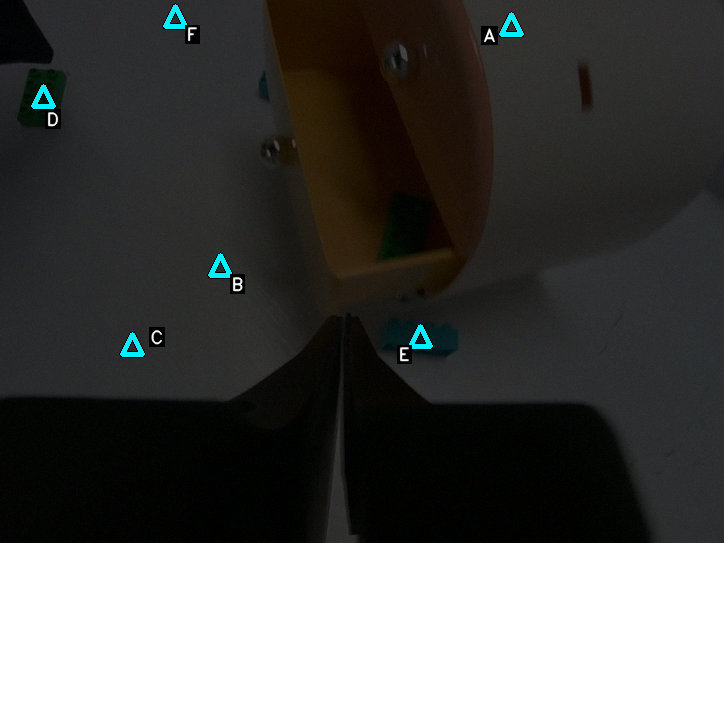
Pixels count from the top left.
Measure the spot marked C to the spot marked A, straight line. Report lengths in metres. 0.359m
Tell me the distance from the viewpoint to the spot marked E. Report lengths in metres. 0.378m
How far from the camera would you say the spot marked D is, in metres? 0.434m
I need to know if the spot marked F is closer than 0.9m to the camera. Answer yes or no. Yes
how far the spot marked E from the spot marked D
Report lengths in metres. 0.435m
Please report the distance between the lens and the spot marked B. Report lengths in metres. 0.408m
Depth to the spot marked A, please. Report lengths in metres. 0.208m
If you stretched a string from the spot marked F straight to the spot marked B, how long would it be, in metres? 0.318m
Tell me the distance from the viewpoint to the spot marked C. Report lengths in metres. 0.373m
